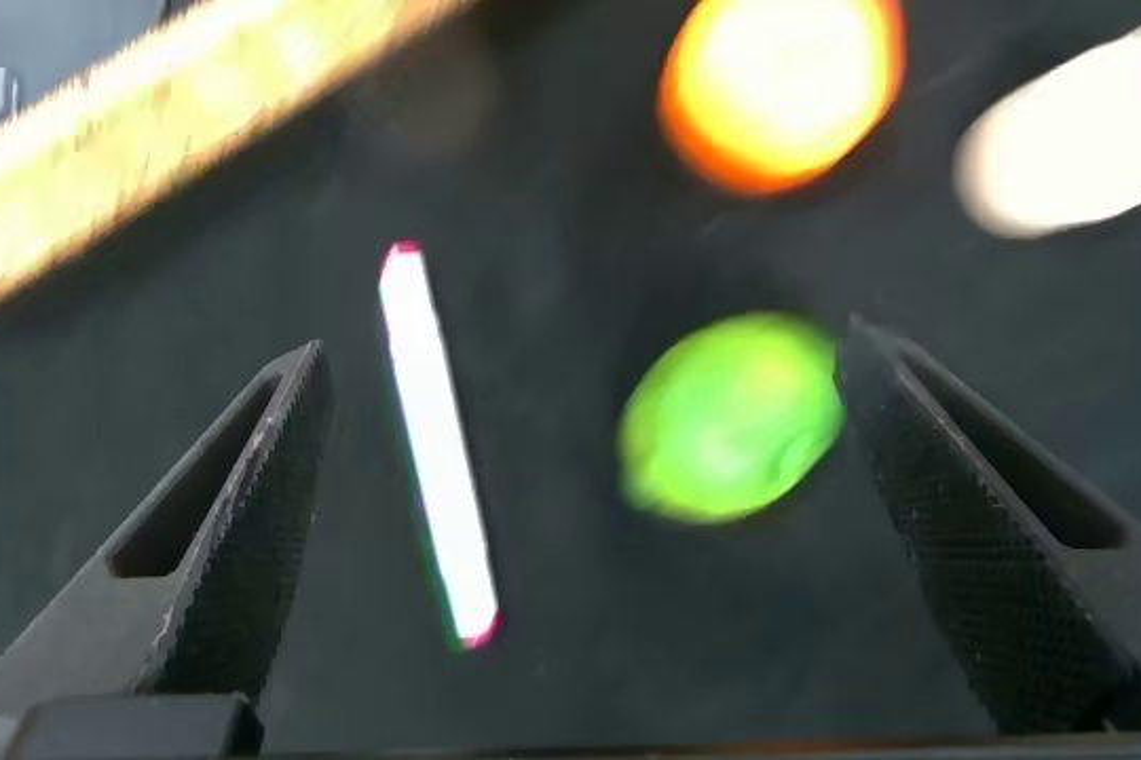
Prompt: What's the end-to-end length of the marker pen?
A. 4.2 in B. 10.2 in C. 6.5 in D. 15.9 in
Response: C

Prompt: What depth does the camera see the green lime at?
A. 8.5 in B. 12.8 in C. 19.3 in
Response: A

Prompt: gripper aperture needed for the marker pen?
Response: 0.9 in

